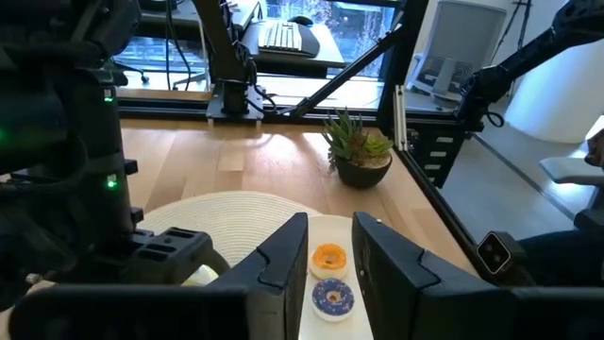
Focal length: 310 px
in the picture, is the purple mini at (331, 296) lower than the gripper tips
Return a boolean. True
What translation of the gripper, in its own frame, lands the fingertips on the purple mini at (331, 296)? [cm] Right 2.0 cm / down 19.9 cm / forward 18.8 cm
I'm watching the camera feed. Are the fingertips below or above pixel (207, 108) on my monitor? Below
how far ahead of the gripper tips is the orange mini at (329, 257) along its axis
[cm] 23.8 cm
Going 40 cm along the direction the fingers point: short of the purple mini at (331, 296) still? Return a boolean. False
